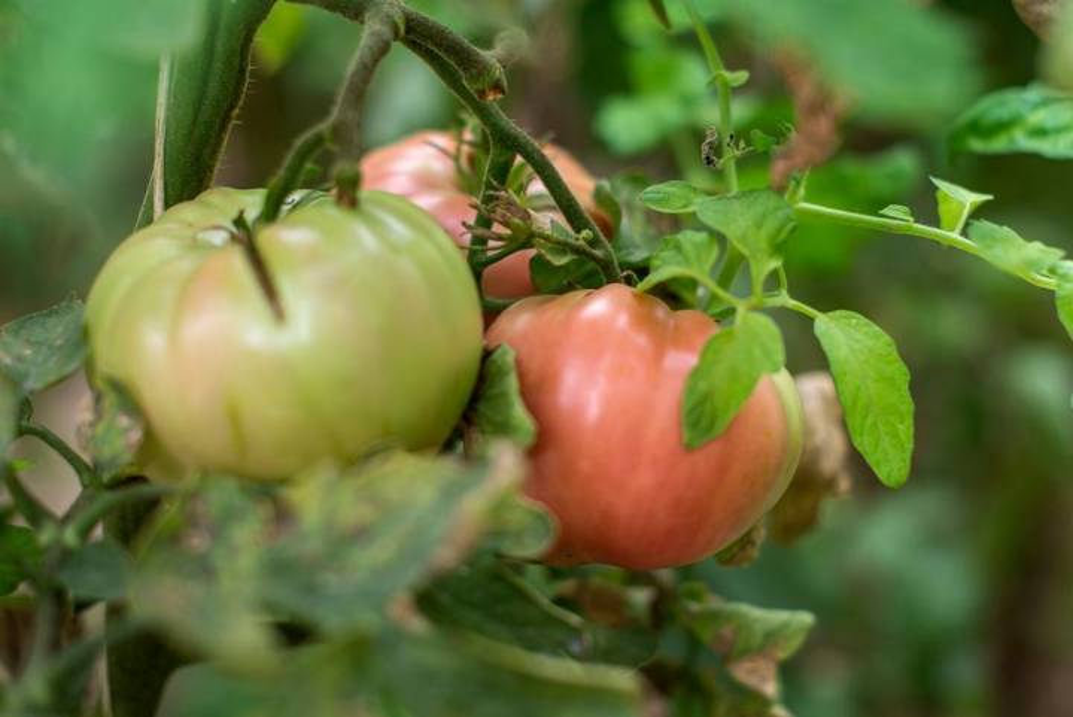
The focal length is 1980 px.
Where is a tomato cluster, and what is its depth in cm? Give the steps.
Location: (415, 359)
Opposite edges: (105, 270), (790, 461)
Span in the image = sqrt((790 - 105)^2 + (461 - 270)^2) = 711 px
True span ≈ 15.7 cm
Depth = focal length * true span / span in the image = 1980 * 15.7 / 711 = 43.7 cm
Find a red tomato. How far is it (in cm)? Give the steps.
Location: (638, 431)
Opposite edges: (522, 303), (736, 535)
Span in the image = sqrt((736 - 522)^2 + (535 - 303)^2) = 316 px
True span ≈ 7.5 cm
Depth = focal length * true span / span in the image = 1980 * 7.5 / 316 = 47.0 cm
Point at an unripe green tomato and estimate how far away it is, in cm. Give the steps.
Location: (295, 357)
Opposite edges: (90, 333), (480, 333)
Span in the image = 480 - 90 = 390 px
True span ≈ 8.3 cm
Depth = focal length * true span / span in the image = 1980 * 8.3 / 390 = 42.1 cm
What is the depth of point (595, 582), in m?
0.61
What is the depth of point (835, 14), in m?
0.35
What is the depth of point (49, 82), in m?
0.36
